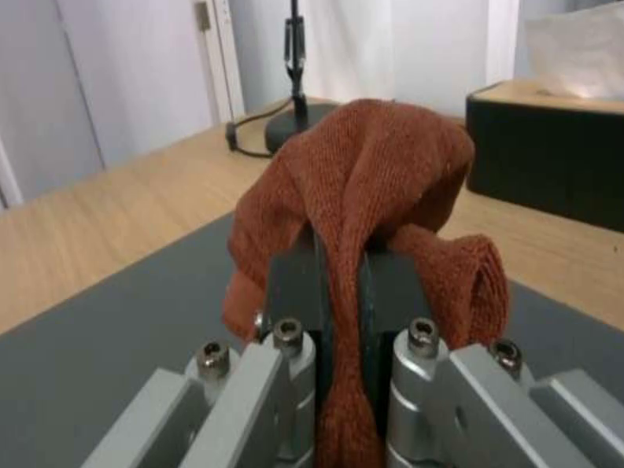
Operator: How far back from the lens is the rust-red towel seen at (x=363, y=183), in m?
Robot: 0.129 m
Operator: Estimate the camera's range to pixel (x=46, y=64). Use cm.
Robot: 74.7 cm
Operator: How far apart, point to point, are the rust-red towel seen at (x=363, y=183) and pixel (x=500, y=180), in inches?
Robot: 13.7 in
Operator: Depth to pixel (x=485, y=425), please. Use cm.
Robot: 6.9 cm
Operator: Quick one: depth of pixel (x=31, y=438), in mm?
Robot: 271 mm
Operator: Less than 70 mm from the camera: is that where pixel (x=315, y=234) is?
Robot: No
